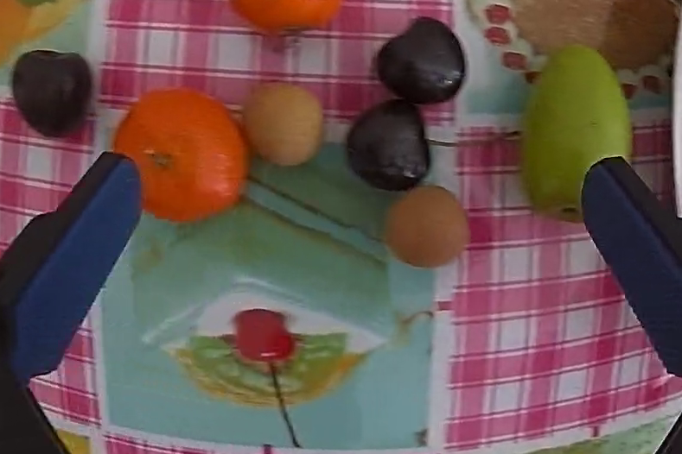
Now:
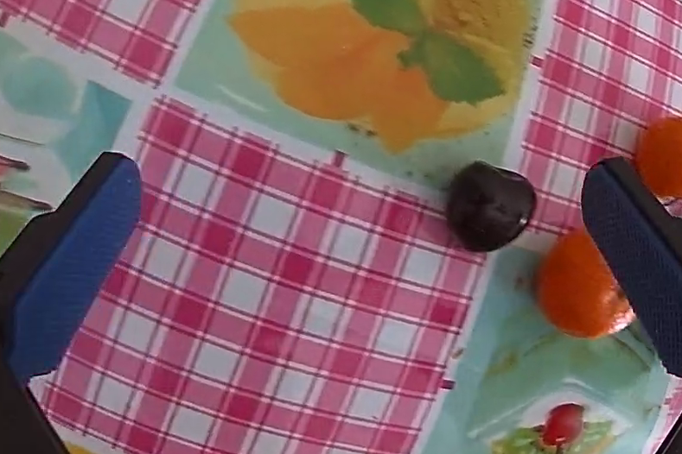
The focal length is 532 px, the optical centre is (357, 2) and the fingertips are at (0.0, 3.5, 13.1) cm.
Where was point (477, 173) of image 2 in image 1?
[21, 61]
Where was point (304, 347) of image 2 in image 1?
out of view
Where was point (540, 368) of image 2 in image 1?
[197, 263]
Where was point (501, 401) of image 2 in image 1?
[164, 302]
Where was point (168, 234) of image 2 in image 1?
out of view
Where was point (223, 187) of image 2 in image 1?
out of view
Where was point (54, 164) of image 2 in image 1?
out of view
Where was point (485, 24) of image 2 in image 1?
out of view
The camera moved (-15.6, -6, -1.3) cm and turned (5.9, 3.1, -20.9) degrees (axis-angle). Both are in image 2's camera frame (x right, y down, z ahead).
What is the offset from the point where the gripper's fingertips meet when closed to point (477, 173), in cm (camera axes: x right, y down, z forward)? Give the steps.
In image 1: (21, 61)
Lens distortion: too large to triangulate
Depth ≈ 15.3 cm
Right of the camera ≈ 3.7 cm
Down from the camera ≈ 5.2 cm
Offset = (right, down, depth) − fingertips = (3.7, 5.2, 15.3) − (0.0, 3.5, 13.1) = (3.7, 1.7, 2.2) cm
Would the fingertips close on that exact spot? no
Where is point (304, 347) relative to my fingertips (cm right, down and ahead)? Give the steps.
In image 1: out of view, so can't triangulate
Depth ≈ 14.0 cm
Right of the camera ≈ -1.7 cm
Down from the camera ≈ 10.8 cm
Offset = (right, down, depth) − fingertips = (-1.7, 10.8, 14.0) − (0.0, 3.5, 13.1) = (-1.7, 7.3, 0.9) cm
Would the fingertips close on that exact spot? no
